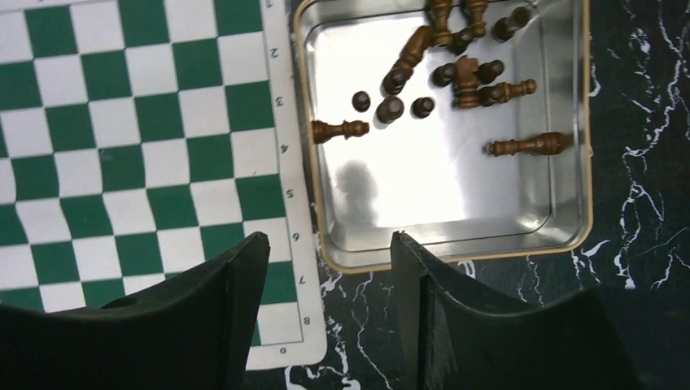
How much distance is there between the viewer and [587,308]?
35 mm

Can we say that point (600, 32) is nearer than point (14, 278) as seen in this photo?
Yes

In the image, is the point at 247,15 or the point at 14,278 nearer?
the point at 247,15

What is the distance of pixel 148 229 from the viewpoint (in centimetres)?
29.1

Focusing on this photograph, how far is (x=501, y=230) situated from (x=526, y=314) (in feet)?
0.871

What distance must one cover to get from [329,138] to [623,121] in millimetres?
234

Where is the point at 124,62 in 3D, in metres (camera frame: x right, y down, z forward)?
(-0.174, -0.107, 0.274)

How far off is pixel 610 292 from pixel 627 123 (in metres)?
0.322

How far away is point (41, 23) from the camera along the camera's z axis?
0.889 ft

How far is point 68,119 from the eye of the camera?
0.919ft

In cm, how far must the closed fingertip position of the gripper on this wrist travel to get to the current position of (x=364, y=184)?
13.9

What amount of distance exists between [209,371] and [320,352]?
0.240m

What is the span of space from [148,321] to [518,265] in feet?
0.977

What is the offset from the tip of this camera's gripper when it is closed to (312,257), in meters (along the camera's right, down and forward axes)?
(-0.020, 0.032, 0.145)

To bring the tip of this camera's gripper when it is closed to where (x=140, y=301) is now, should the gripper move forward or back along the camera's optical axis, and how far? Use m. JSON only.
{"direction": "back", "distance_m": 0.071}

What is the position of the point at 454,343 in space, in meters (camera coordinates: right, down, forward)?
(0.021, 0.027, 0.066)

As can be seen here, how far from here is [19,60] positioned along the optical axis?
27.5 centimetres

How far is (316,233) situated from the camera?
29.1cm

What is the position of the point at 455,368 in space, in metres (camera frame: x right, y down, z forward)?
(0.021, 0.032, 0.067)

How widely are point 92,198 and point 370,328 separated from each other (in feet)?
0.843

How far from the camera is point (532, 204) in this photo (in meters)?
0.284

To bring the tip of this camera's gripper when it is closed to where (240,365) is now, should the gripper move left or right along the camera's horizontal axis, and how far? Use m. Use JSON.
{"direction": "left", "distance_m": 0.026}

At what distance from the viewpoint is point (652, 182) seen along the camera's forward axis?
0.932 ft

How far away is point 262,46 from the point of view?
0.272 metres
